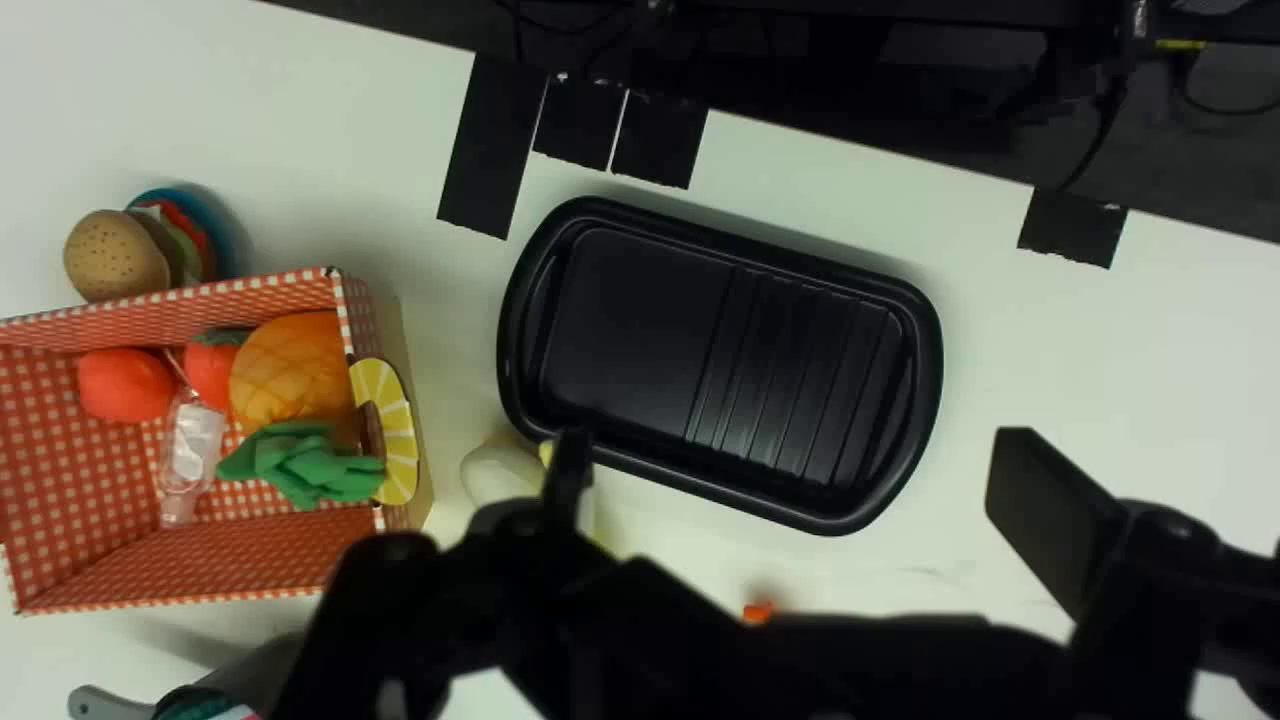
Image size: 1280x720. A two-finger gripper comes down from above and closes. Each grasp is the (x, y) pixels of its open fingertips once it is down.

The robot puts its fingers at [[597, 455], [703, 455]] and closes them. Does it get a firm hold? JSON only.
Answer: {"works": false, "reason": "finger_hits_object"}

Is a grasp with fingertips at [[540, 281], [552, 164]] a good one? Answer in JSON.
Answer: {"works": false, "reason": "finger_hits_object"}

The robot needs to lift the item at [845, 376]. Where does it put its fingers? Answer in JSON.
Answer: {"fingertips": [[672, 493], [689, 433]]}

